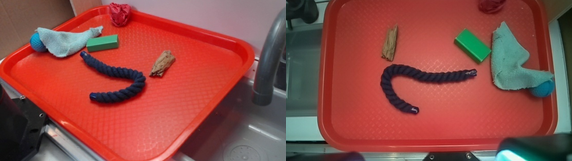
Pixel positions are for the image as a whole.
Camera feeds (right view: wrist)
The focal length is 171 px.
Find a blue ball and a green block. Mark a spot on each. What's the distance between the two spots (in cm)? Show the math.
Blue ball: pixel (543, 88), depth ~ 25.8 cm
Green block: pixel (472, 45), depth ~ 28.6 cm
Offset across the image ~ 13.0 cm
Depth offset = 28.6 - 25.8 = 2.8 cm
Total distance = sqrt(offset across the image**2 + depth offset**2) = sqrt(13.0**2 + 2.8**2) = 13.3 cm
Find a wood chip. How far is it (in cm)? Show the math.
Location: (390, 42)
Opposite edges: (386, 60), (392, 27)
Size in the image = sqrt((392 - 386)**2 + (60 - 27)**2) = 34 px
True size ~ 5.8 cm
Depth = focal length * true size / size in the image = 171 * 5.8 / 34 = 29.2 cm
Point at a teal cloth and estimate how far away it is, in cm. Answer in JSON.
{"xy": [511, 61], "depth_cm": 28.2}
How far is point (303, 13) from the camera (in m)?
0.281
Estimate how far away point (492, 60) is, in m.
0.288
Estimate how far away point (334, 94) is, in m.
0.286
